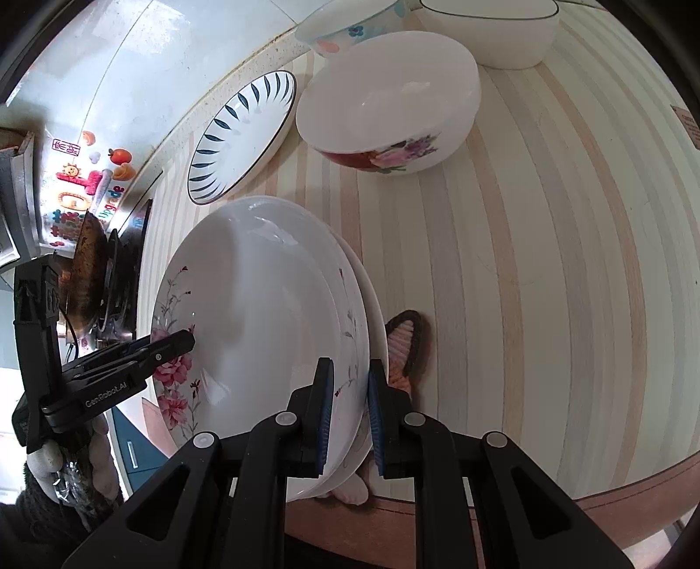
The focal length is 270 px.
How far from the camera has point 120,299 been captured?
1.335 ft

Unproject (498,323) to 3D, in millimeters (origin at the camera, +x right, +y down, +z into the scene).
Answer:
(78, 14, 127)

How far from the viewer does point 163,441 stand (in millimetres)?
307

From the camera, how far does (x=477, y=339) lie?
0.433ft

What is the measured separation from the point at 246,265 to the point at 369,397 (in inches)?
4.82

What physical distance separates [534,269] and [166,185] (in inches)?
21.49

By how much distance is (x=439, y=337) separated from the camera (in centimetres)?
14.2

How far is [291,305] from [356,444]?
3.58 inches

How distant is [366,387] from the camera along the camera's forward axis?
0.347 feet

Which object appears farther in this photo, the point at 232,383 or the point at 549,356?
the point at 232,383

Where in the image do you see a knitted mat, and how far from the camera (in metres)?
[405, 342], 0.151 metres

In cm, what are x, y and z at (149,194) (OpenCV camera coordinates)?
(-44.2, -22.6, 44.3)

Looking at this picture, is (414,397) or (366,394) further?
(414,397)

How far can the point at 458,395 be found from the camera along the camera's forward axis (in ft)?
0.434

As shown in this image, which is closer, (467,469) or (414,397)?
(467,469)

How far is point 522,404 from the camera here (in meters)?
0.114

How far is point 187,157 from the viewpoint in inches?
13.90

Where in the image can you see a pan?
[88,272]

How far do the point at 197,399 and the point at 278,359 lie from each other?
84 mm
